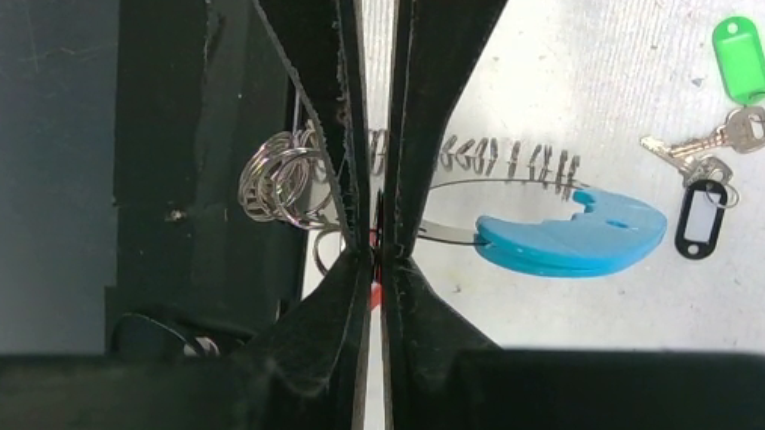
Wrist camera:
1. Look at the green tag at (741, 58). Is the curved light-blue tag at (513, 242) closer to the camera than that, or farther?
closer
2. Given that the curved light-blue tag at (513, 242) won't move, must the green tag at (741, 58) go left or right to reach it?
left
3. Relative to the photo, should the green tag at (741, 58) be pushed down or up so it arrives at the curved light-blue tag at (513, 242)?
down
